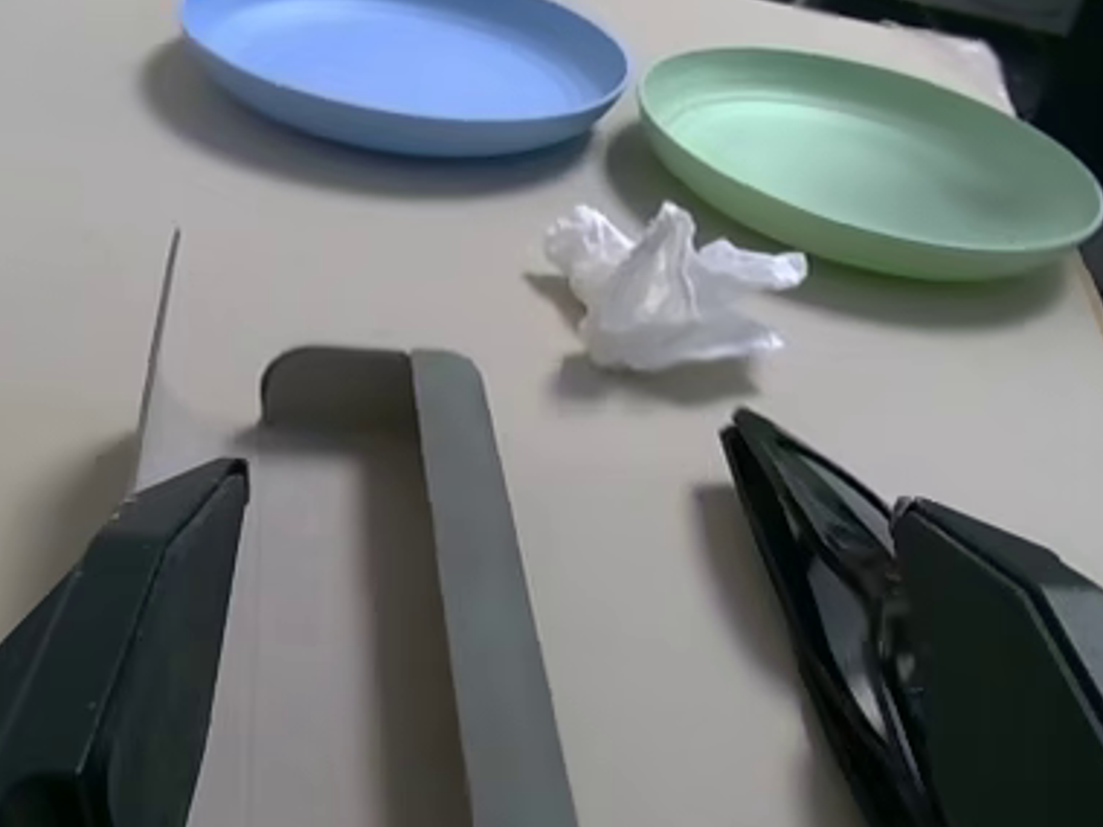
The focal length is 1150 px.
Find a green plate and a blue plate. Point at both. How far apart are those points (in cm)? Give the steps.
Green plate: pixel (869, 166), depth ≈ 51.0 cm
Blue plate: pixel (361, 50), depth ≈ 50.6 cm
Offset across the image ≈ 23.3 cm
Depth offset = 51.0 - 50.6 = 0.4 cm
Straight-line distance = √(offset across the image² + depth offset²) = √(23.3² + 0.4²) = 23.3 cm
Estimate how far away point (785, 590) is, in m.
0.28
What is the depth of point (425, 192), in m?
0.42
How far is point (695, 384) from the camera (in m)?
0.35
